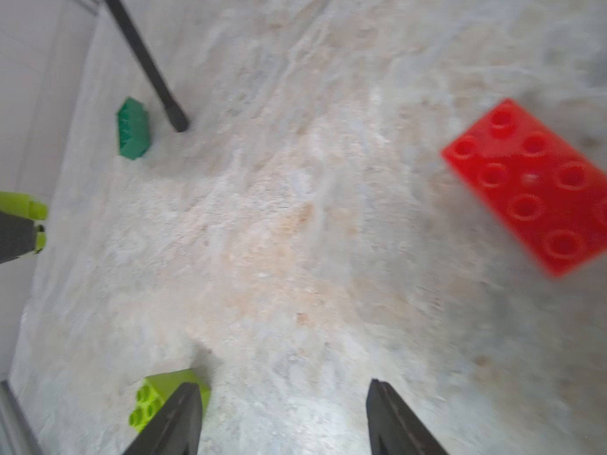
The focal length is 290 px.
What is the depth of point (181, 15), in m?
0.36
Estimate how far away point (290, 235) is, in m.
0.20
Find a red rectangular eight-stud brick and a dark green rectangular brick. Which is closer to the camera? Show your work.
Red rectangular eight-stud brick: pixel (548, 185), depth: about 11.0 cm
Dark green rectangular brick: pixel (133, 129), depth: about 33.3 cm
Depths: 11.0 < 33.3
Answer: red rectangular eight-stud brick
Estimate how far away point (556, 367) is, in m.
0.11
